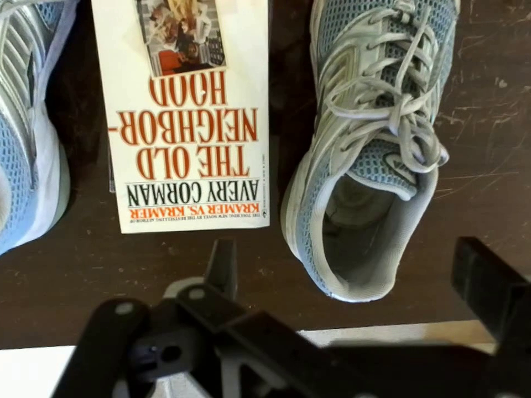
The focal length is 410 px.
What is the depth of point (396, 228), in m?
0.270
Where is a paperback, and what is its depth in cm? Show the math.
Location: (185, 138)
Edge pixels: (106, 116), (267, 116)
Size in the image = 267 − 106 = 161 px
Real size ≈ 10.4 cm
Distance = focal length × real size / size in the image = 410 × 10.4 / 161 = 26.5 cm
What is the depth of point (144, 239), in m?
0.339
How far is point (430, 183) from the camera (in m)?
0.236
